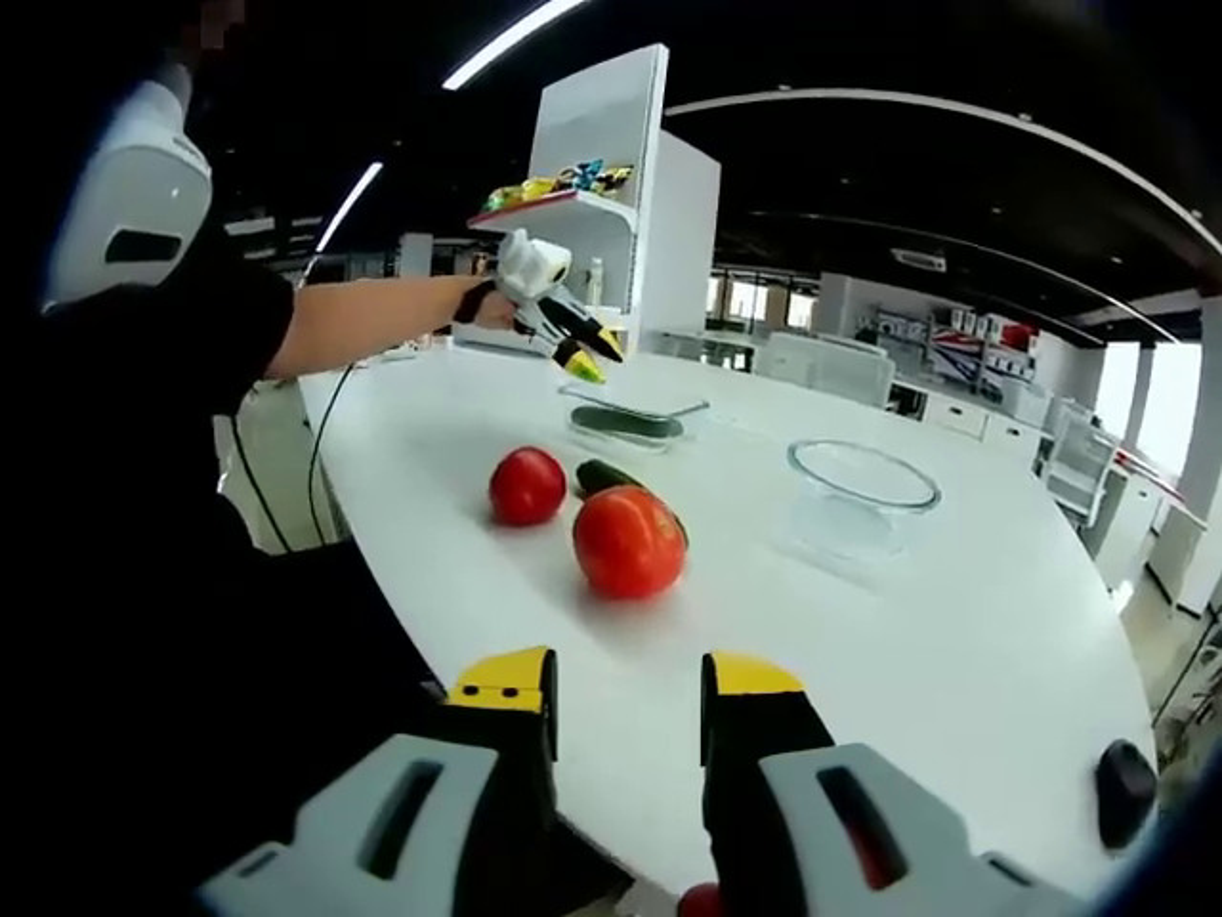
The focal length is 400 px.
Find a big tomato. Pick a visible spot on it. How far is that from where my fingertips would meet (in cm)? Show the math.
Where the fingertips would meet: at (668, 623), depth ≈ 12.8 cm
Big tomato: at (631, 545), depth ≈ 24.2 cm
Forward = object depth − fingertip depth = 24.2 − 12.8 = 11.4 cm
Right of the fingertips ≈ -1.3 cm
Down from the fingertips ≈ -0.3 cm
Distance = √(forward² + right² + down²) = √(11.4² + (-1.3)² + (-0.3)²) = 11.5 cm
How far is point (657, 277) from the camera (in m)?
3.15
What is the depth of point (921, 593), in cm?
28.6
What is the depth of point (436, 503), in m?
0.36
